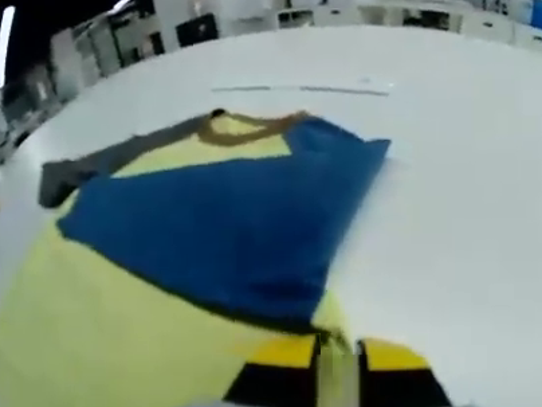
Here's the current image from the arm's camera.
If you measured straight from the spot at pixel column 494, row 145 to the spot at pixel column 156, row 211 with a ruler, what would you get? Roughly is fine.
about 12in
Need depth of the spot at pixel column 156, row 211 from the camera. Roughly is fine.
about 9in
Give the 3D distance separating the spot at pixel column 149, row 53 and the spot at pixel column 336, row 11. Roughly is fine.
about 186in
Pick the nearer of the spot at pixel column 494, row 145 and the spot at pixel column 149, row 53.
the spot at pixel column 494, row 145
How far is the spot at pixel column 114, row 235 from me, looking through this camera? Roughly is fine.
about 9in
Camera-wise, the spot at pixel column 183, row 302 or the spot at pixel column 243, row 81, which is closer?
the spot at pixel column 183, row 302
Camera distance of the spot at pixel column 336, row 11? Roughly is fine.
about 72in
